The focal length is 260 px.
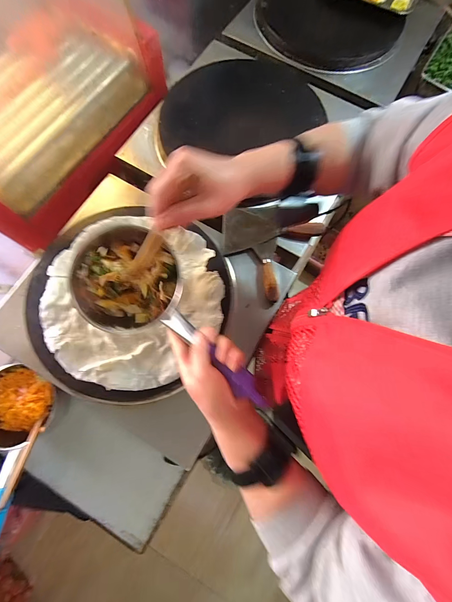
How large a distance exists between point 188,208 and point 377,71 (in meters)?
0.776

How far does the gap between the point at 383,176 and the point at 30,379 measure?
2.325ft

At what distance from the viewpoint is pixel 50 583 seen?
1.025 m

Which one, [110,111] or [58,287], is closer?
[58,287]

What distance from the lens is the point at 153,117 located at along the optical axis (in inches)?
25.43

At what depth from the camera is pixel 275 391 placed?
43.6 centimetres

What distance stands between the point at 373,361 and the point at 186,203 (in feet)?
0.767

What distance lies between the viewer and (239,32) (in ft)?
2.321

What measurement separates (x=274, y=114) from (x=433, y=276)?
2.155 feet

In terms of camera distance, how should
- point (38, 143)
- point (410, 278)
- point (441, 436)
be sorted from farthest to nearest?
point (38, 143)
point (410, 278)
point (441, 436)

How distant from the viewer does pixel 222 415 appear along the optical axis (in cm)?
28.9

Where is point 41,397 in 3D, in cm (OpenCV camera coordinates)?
(-38.0, 20.1, 52.8)

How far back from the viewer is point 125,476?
0.559 m

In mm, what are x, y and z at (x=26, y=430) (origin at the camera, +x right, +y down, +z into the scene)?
(-423, 276, 541)

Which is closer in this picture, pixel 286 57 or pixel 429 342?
pixel 429 342

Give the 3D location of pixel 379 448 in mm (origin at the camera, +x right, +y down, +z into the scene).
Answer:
(104, 100, 171)

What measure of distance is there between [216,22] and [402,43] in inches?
21.43

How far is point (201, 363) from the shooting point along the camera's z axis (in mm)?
302

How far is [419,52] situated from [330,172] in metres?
0.746

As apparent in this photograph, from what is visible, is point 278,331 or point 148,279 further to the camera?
point 278,331

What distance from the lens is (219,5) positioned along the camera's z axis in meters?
0.789

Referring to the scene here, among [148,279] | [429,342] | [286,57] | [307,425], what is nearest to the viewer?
[429,342]

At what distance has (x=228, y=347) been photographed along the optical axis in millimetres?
317
